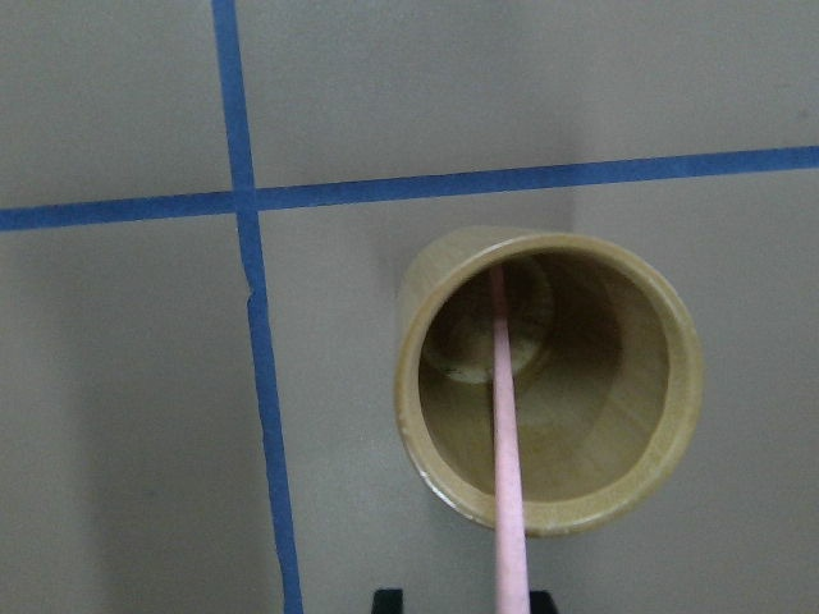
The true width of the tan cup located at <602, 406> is 8.5 centimetres.
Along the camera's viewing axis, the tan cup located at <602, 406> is 20.5 centimetres out.
